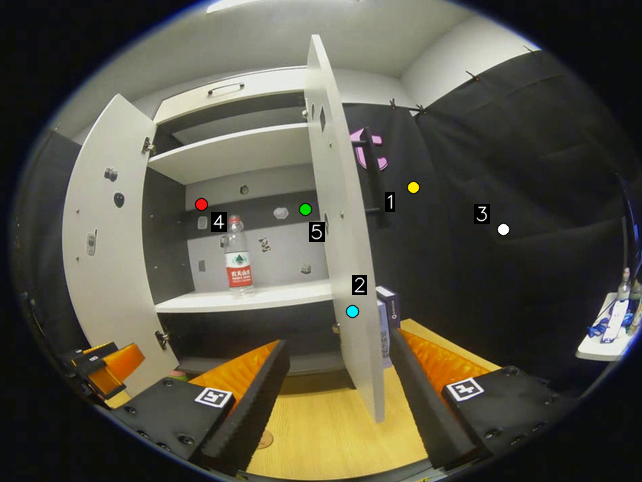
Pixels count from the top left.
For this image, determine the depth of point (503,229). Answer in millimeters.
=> 772 mm
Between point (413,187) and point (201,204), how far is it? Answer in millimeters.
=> 1051 mm
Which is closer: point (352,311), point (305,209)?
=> Point (352,311)
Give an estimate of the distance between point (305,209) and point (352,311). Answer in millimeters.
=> 567 mm
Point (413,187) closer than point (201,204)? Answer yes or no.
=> No
